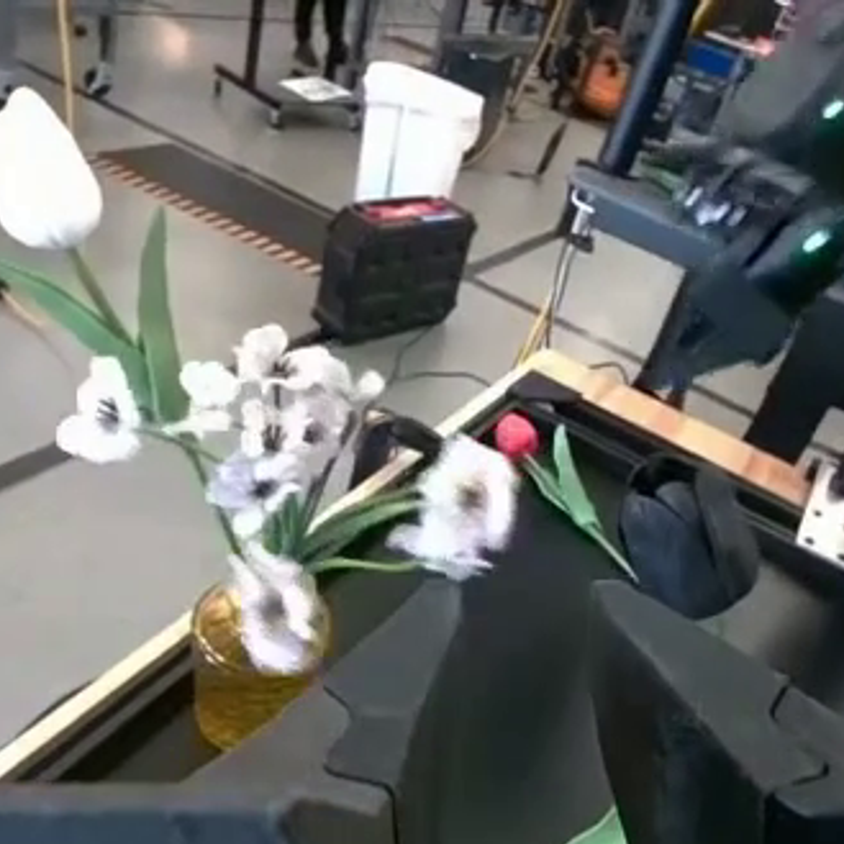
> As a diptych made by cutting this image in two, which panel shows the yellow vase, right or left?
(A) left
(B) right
A
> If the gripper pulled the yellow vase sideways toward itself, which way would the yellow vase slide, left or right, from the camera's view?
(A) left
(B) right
B
